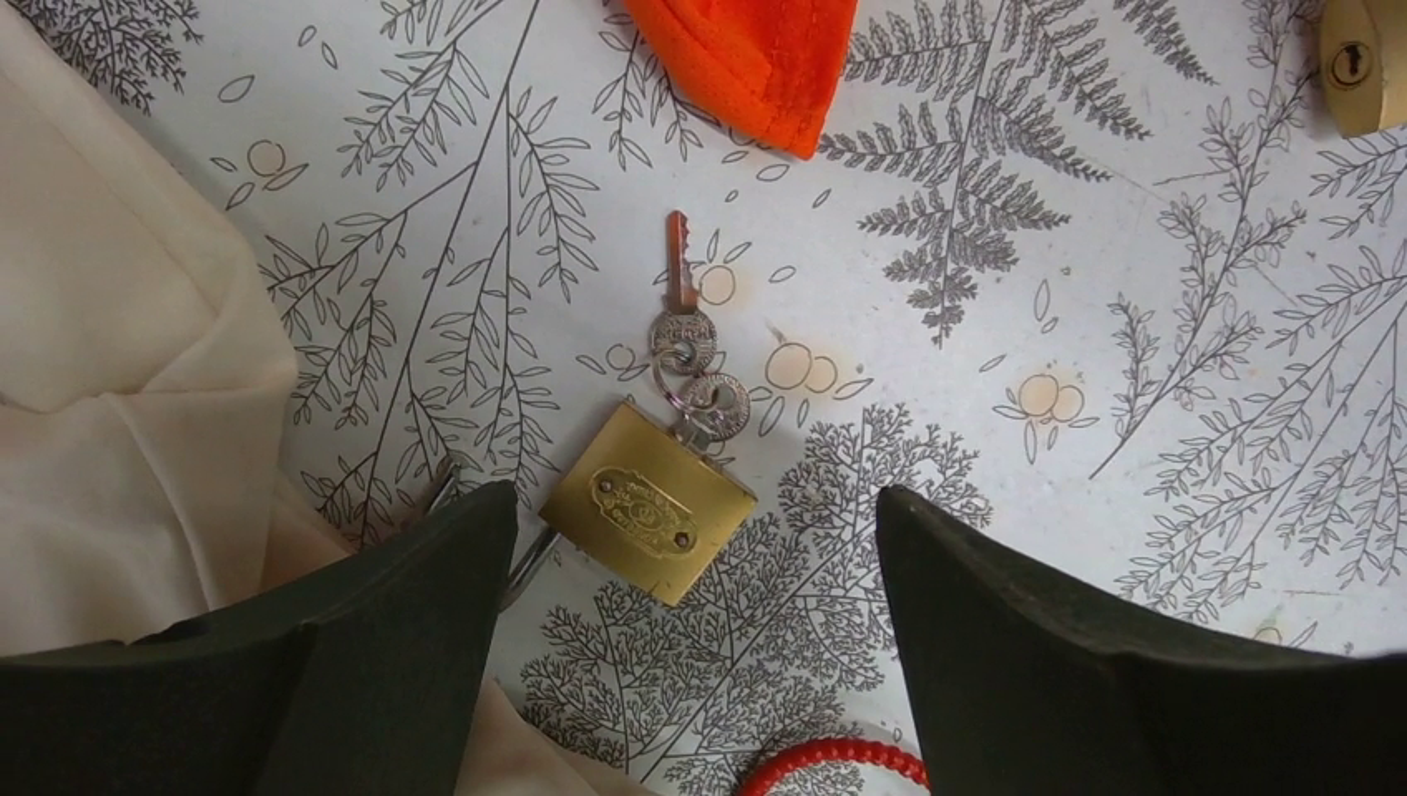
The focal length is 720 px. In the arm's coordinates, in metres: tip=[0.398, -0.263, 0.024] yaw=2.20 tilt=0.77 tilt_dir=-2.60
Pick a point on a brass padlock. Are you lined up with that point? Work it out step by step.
Brass padlock: pixel (647, 503)
Spot straight below the gripper: (695, 492)
Offset right in the image ≈ -0.010 m
Offset up in the image ≈ -0.002 m
Image right, in the arm's axes = (cos(yaw), sin(yaw)) = (cos(2.20), sin(2.20)) = (-0.589, 0.808)
Image up, in the arm's axes = (-sin(yaw), cos(yaw)) = (-0.808, -0.589)
Move = offset right × image right + offset up × image up = -0.010 × (-0.589, 0.808) + (-0.002) × (-0.808, -0.589) = (0.008, -0.007) m
New position = tip + move = (0.398, -0.263) + (0.008, -0.007) = (0.406, -0.270) m
Distance to move = √(0.008² + (-0.007)²) = 0.011 m
Lined up (within 0.02 m)? 0.011 < 0.02, so yes
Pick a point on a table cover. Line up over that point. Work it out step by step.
Table cover: pixel (1062, 251)
Spot straight below the gripper: (695, 492)
Offset right in the image ≈ 0.084 m
Offset up in the image ≈ 0.053 m
Image right, in the arm's axes = (cos(yaw), sin(yaw)) = (cos(2.20), sin(2.20)) = (-0.589, 0.808)
Image up, in the arm's axes = (-sin(yaw), cos(yaw)) = (-0.808, -0.589)
Move = offset right × image right + offset up × image up = 0.084 × (-0.589, 0.808) + 0.053 × (-0.808, -0.589) = (-0.092, 0.037) m
New position = tip + move = (0.398, -0.263) + (-0.092, 0.037) = (0.306, -0.226) m
Distance to move = √((-0.092)² + 0.037²) = 0.099 m
Lined up already (within 0.02 m)? 0.099 ≥ 0.02, so no
